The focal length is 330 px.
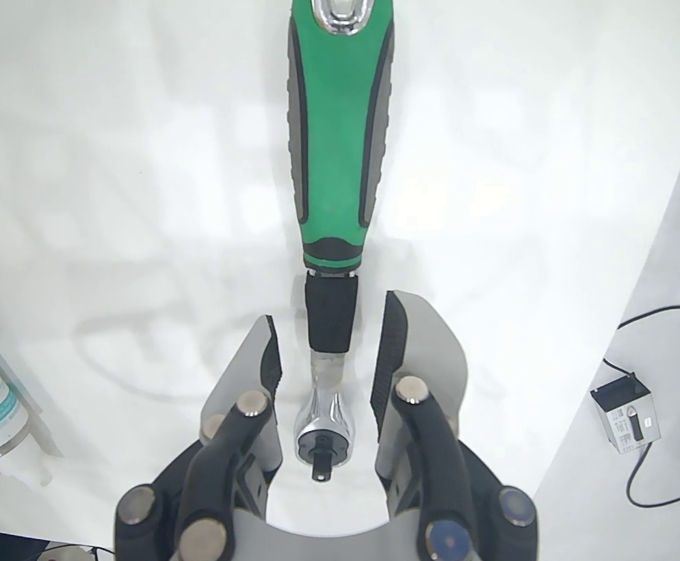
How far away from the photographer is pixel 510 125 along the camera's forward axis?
0.115 m

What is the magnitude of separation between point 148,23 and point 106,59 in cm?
1.9

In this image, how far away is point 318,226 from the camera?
105 millimetres

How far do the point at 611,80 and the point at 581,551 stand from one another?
1.808 meters

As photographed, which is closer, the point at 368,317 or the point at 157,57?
the point at 157,57

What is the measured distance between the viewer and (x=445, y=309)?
0.148 m

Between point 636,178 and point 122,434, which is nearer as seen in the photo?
point 636,178

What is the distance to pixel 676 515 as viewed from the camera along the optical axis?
3.554 feet

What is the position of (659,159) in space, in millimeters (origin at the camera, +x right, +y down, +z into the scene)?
(114, -43, 116)

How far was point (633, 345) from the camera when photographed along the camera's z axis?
80.4 cm

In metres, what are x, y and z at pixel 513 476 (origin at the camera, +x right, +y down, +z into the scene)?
(0.104, 0.121, 0.190)

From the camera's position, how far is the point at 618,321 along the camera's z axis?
0.144 m

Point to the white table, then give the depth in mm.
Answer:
(86, 147), 124 mm

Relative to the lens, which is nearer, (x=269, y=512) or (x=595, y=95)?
(x=595, y=95)

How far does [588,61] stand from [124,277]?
19.6 centimetres

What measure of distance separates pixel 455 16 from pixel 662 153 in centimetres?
8.7

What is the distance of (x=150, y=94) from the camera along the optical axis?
0.116 metres

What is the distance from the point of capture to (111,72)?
0.371 feet
